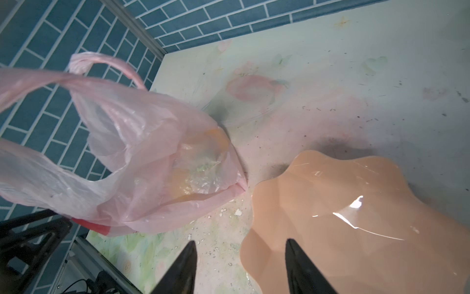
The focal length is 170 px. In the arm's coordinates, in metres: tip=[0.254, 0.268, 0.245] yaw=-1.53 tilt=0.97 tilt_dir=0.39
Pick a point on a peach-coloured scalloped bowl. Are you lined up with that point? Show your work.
Peach-coloured scalloped bowl: pixel (356, 216)
Going straight down, the gripper lands at: (297, 236)
Gap right in the image ~ 0.092 m
Gap up in the image ~ 0.026 m
Image right, in the arm's axes = (cos(yaw), sin(yaw)) = (cos(-1.53), sin(-1.53)) = (0.041, -0.999)
Image up, in the arm's axes = (-sin(yaw), cos(yaw)) = (0.999, 0.041)
Move = gap right * image right + gap up * image up = 0.092 * (0.041, -0.999) + 0.026 * (0.999, 0.041) = (0.030, -0.091) m
Target = tip + move = (0.254, 0.268) + (0.030, -0.091) = (0.284, 0.177) m
Length of the move = sqrt(0.030**2 + (-0.091)**2) = 0.096 m
Lined up (within 0.02 m)? 0.096 >= 0.02, so no
